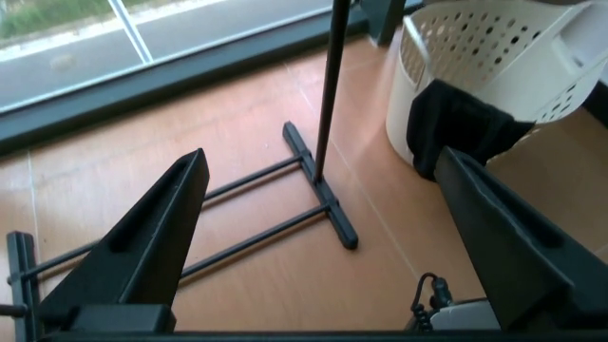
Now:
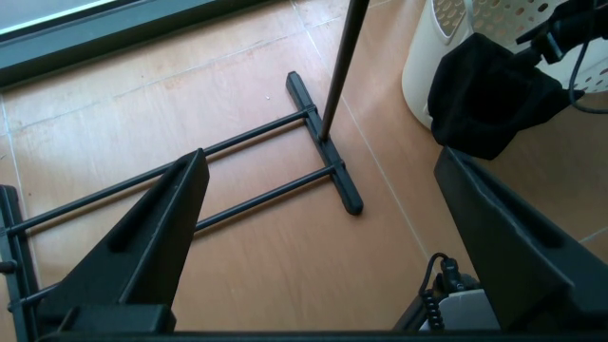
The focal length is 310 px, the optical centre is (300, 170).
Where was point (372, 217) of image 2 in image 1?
[367, 250]
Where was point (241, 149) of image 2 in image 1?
[243, 192]
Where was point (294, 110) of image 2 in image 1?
[291, 155]
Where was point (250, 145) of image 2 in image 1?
[251, 189]
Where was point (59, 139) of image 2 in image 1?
[76, 189]
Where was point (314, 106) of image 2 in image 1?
[309, 151]
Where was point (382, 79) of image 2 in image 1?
[368, 126]
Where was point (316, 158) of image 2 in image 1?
[312, 197]
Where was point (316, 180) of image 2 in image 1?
[313, 217]
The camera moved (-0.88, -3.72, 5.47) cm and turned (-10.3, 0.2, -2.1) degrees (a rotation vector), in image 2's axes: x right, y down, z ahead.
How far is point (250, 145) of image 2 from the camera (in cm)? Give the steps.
In image 1: (251, 189)
Lens distortion: small
Without the rotation = (251, 189) rotated by (10.3, -0.2, 2.1) degrees = (250, 131)
Parallax in y = 131 - 145 = -14 px
Pixels from centre = 131 - 170 = -39 px
Depth = (focal length × move down - pixels from centre × move ahead) / parallax = (310 × (-3.72) - (-39) × 5.47) / (-14) = (-1153.2 - (-213.33)) / (-14) = -939.87 / (-14) = 67.1 cm
